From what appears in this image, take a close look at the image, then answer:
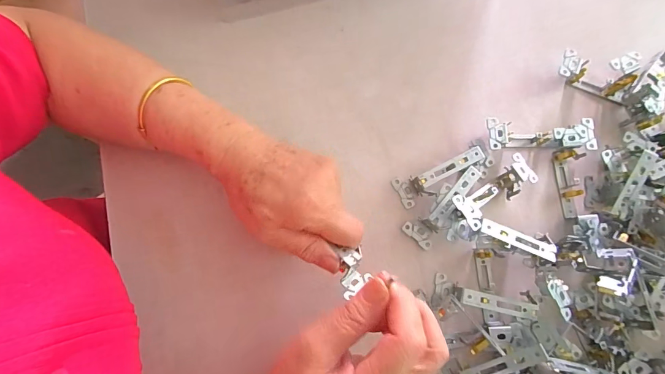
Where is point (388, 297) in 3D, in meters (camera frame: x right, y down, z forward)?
(0.036, 0.071, 0.221)

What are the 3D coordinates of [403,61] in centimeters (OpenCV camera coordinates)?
(7.9, -13.9, 38.1)

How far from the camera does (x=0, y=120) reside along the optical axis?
0.255 meters

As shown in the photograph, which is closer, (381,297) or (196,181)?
(381,297)

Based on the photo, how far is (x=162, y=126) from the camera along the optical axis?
27.9cm

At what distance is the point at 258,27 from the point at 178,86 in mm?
136

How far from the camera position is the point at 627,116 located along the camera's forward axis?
14.64 inches

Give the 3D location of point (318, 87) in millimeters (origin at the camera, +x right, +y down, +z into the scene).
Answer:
(-15, -105, 366)

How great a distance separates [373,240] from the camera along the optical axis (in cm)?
33.4

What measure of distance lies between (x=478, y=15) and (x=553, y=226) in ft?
0.818

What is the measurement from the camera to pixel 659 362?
29.3 centimetres

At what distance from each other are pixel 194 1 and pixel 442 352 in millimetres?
426

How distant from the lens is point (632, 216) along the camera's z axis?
32.3 cm

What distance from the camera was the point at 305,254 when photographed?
0.263 m

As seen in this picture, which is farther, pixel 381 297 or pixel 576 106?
pixel 576 106

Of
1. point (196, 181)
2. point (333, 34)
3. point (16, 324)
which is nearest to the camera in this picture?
point (16, 324)

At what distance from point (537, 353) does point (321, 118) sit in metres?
0.280

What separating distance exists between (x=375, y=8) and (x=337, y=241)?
28.2 centimetres

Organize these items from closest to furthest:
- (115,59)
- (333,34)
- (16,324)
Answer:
1. (16,324)
2. (115,59)
3. (333,34)

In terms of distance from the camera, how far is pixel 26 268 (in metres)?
0.198

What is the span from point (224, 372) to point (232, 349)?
0.019 m

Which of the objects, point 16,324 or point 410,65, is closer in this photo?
point 16,324

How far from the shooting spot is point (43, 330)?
18.8 centimetres
